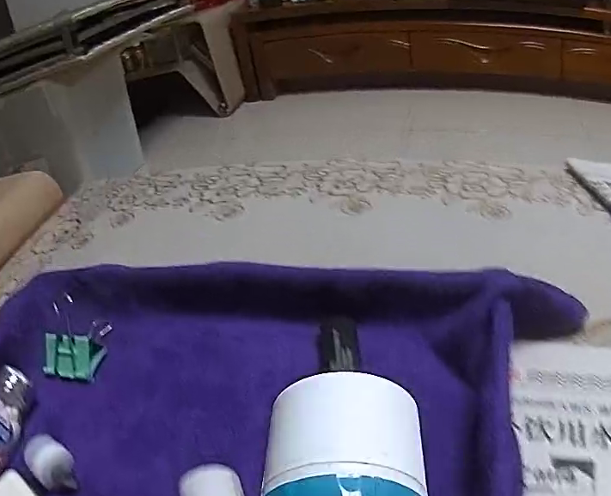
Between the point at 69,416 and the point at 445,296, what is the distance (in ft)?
0.761

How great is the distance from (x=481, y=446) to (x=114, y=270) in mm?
266

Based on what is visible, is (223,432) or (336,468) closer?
(336,468)

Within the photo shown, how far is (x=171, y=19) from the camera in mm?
1625

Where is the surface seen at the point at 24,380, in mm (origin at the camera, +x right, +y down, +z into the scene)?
(-177, 72, 291)

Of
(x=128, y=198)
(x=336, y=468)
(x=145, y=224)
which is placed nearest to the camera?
(x=336, y=468)

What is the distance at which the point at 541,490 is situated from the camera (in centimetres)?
20.4

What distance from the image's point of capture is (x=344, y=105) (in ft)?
6.329

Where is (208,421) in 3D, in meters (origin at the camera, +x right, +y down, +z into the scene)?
(-0.052, 0.090, 0.265)

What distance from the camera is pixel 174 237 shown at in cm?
44.9

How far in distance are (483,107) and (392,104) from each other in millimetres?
323

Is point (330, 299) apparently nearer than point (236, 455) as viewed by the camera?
No

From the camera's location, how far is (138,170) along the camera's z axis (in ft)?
5.871

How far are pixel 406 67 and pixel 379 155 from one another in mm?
611

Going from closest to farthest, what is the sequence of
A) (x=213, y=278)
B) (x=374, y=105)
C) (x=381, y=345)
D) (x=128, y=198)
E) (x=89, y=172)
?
1. (x=381, y=345)
2. (x=213, y=278)
3. (x=128, y=198)
4. (x=89, y=172)
5. (x=374, y=105)

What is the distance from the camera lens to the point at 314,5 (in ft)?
6.176

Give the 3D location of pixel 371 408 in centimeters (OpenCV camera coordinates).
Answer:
(1.3, 3.2, 10.3)

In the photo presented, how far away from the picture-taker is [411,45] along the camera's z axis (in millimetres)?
1877

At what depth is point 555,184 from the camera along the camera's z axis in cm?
43.2

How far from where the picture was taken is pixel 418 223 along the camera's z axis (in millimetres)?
403

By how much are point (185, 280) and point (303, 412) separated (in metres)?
0.244

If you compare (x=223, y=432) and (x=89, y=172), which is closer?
(x=223, y=432)

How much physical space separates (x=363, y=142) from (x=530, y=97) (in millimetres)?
736
